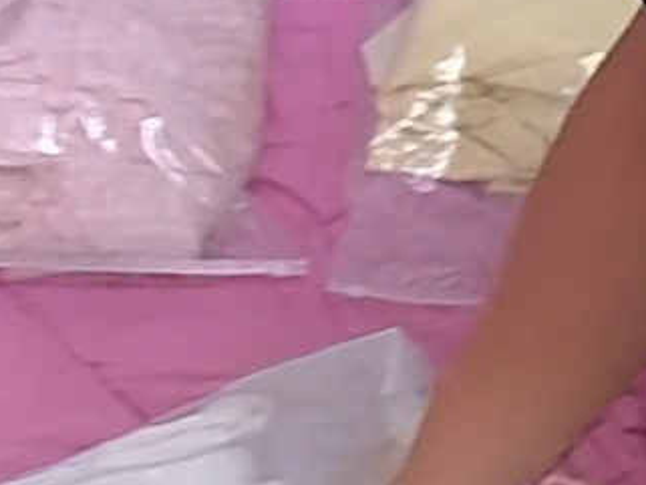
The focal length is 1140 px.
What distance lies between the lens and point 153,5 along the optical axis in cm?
82.5

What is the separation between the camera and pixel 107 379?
2.637 feet

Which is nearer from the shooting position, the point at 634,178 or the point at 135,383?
the point at 634,178

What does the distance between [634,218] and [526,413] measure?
99 millimetres

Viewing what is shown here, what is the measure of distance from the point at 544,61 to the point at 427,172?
117 mm

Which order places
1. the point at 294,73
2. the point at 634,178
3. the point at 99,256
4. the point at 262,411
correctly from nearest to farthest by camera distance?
the point at 634,178, the point at 262,411, the point at 99,256, the point at 294,73

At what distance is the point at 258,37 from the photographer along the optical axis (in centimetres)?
87.4

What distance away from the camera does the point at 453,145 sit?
0.84 meters

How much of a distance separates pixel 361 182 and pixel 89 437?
0.891 feet

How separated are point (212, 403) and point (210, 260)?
0.421 feet

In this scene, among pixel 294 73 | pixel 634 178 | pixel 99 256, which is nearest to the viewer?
pixel 634 178

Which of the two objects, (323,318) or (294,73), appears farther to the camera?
(294,73)

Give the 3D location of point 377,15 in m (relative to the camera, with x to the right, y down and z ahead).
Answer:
(0.045, -0.189, 0.953)

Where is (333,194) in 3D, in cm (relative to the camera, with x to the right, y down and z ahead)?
(0.7, -3.6, 86.0)

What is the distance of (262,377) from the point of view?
0.73 m

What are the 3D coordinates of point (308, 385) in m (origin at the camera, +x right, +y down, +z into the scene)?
(-0.009, 0.090, 0.723)

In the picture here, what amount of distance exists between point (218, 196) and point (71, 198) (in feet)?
0.34

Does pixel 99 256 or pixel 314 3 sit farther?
pixel 314 3

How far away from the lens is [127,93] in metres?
0.79

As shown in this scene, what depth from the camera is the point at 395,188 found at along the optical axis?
851mm

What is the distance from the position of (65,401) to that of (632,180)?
0.50m

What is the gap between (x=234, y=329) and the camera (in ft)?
2.66

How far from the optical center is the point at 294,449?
2.316 ft
